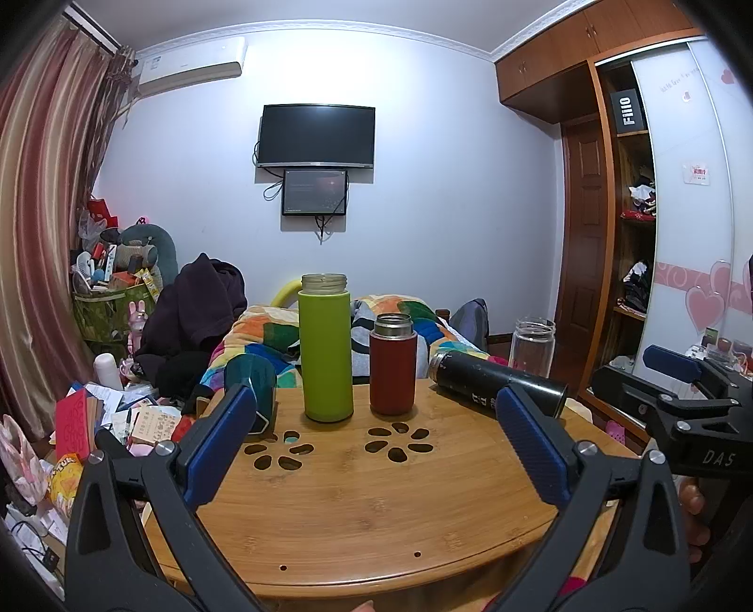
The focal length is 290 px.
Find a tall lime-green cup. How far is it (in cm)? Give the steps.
Location: (323, 298)
Edges: (300, 348), (350, 347)
Size in pixels = √((350 − 300)² + (348 − 347)²) = 50 px
Physical size ≈ 6.0 cm
Distance = focal length × physical size / size in pixels = 290 × 6.0 / 50 = 34.8 cm
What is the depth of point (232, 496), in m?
0.201
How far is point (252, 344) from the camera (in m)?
0.810
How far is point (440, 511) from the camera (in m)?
0.200
